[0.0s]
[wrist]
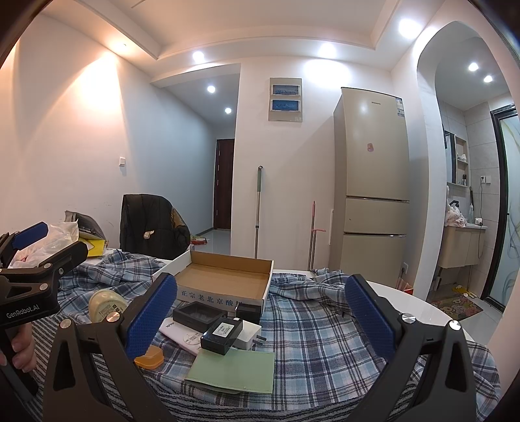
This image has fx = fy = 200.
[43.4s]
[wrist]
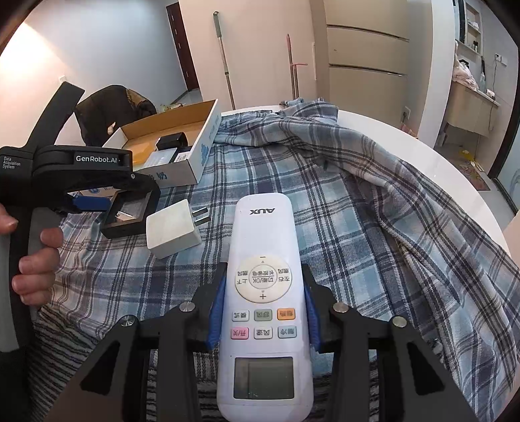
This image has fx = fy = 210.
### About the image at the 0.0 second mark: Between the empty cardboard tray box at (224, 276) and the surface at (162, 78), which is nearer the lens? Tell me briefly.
I'd say the empty cardboard tray box at (224, 276).

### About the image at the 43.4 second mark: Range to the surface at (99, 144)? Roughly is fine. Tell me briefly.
114 centimeters, roughly.

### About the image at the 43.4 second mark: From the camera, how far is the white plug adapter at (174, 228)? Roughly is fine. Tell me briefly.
About 17 centimeters.

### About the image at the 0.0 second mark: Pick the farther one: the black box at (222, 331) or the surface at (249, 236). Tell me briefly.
The surface at (249, 236) is more distant.

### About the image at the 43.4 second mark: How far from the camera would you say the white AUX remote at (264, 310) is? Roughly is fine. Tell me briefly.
About 8 centimeters from the camera.

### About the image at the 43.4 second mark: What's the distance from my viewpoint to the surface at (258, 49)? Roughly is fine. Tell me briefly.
The camera is 116 centimeters from the surface at (258, 49).

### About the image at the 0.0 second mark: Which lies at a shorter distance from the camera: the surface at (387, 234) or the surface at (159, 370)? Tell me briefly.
That's the surface at (159, 370).

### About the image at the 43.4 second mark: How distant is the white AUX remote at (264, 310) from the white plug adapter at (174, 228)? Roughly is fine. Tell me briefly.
Roughly 12 centimeters in a straight line.

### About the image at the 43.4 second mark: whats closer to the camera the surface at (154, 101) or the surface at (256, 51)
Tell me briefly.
The surface at (256, 51) is closest.

